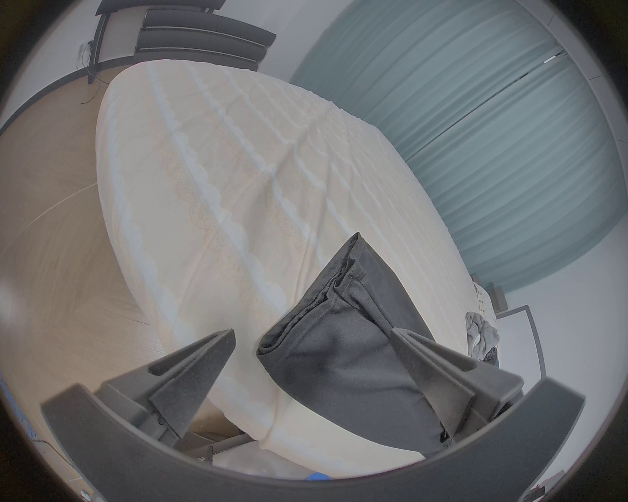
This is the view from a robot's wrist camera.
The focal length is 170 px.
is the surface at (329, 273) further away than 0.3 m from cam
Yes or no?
No.

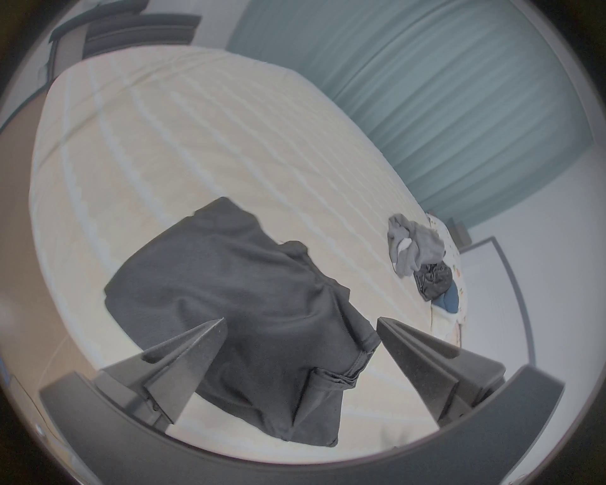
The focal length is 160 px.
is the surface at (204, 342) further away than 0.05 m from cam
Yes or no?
Yes.

